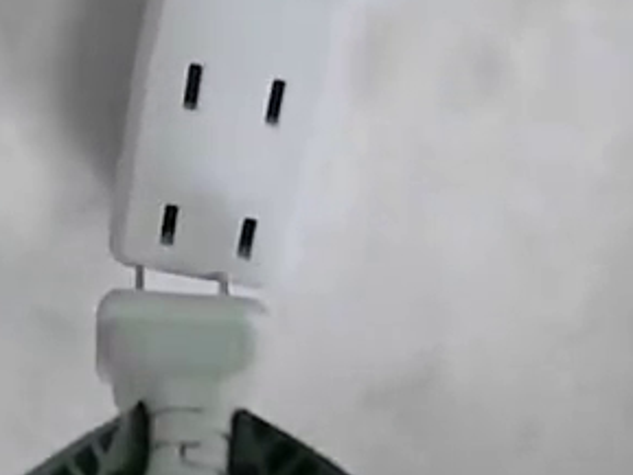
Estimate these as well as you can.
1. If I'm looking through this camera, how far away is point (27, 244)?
around 17.3 cm
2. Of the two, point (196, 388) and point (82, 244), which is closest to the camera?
point (196, 388)
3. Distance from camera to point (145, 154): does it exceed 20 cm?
no
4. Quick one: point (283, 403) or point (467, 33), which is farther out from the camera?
point (283, 403)
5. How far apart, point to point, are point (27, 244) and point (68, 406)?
around 3.6 cm
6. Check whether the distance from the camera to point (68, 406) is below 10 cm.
no
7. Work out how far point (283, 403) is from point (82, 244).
around 5.0 cm
